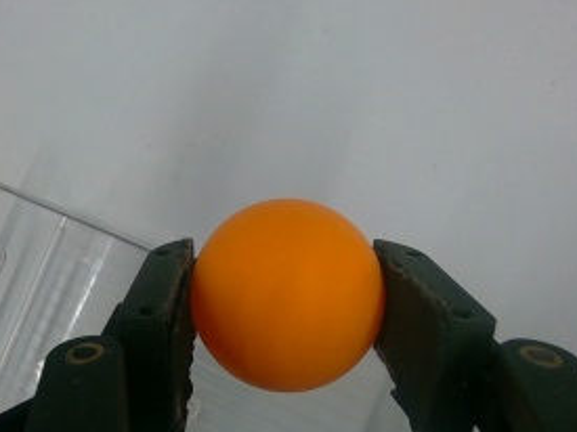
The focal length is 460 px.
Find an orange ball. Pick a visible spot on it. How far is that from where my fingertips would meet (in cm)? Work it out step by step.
Where the fingertips would meet: at (282, 278), depth ≈ 11.4 cm
Orange ball: at (288, 294), depth ≈ 7.4 cm
Ahead = object depth − fingertip depth = 7.4 − 11.4 = -4.0 cm
Right of the fingertips ≈ -0.2 cm
Down from the fingertips ≈ 0.0 cm
Distance = √(ahead² + right² + down²) = √((-4.0)² + (-0.2)² + 0.0²) = 4.0 cm
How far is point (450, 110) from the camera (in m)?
0.252
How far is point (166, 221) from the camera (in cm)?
28.6
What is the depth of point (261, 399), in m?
0.260
